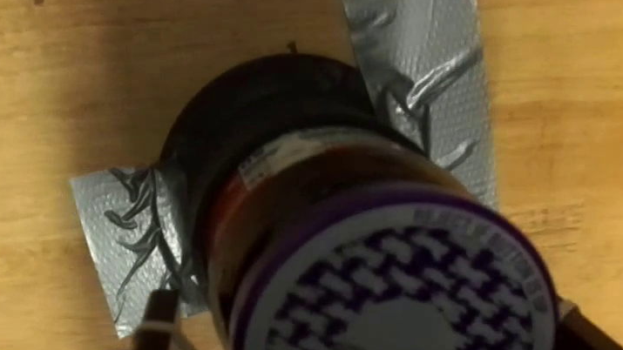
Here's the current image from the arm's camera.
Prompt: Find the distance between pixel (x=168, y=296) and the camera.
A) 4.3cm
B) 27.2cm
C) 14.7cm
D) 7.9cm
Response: C) 14.7cm

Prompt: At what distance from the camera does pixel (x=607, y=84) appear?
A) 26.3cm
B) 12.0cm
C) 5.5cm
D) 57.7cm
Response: A) 26.3cm

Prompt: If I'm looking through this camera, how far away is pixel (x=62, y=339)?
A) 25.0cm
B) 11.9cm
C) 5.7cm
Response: A) 25.0cm

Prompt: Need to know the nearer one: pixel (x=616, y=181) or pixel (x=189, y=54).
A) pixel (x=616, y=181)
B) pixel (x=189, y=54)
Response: B) pixel (x=189, y=54)

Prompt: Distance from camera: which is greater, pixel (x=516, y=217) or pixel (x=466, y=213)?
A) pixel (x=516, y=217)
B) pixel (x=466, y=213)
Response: A) pixel (x=516, y=217)

